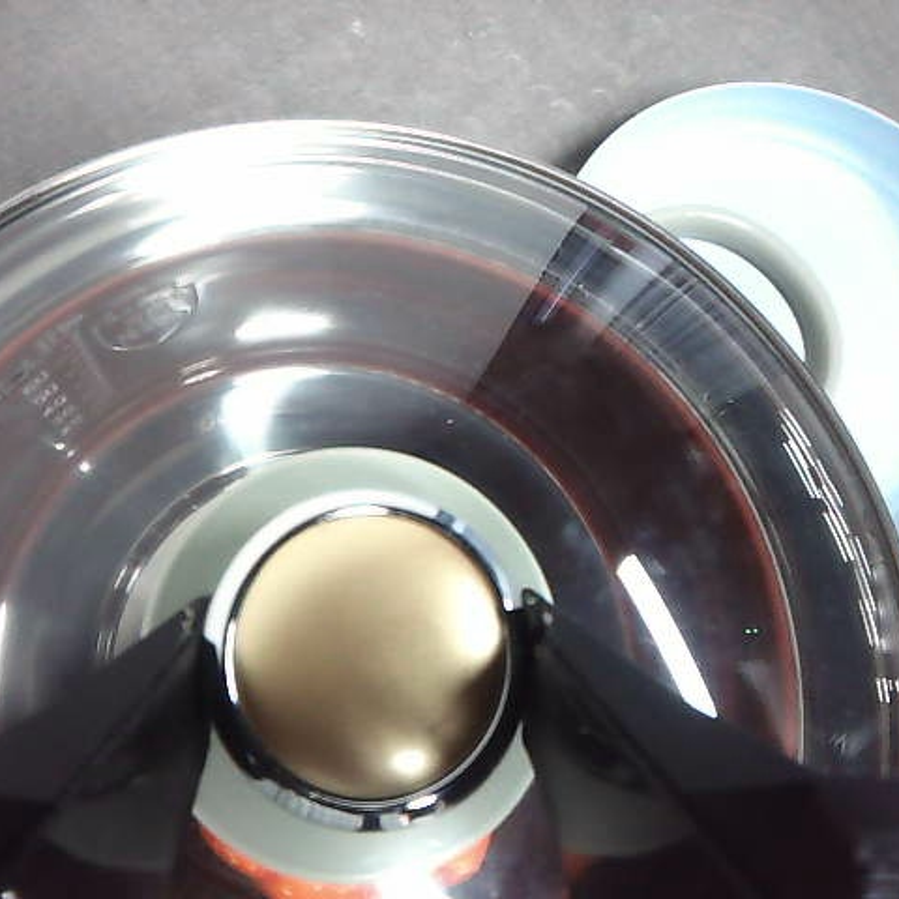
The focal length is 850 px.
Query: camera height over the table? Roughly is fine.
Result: ~0.31 metres.
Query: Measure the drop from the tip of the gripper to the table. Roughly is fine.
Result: ~0.18 metres.
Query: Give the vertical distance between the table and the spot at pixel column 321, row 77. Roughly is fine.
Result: ~0.00 metres.
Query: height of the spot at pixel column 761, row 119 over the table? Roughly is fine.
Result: ~0.02 metres.
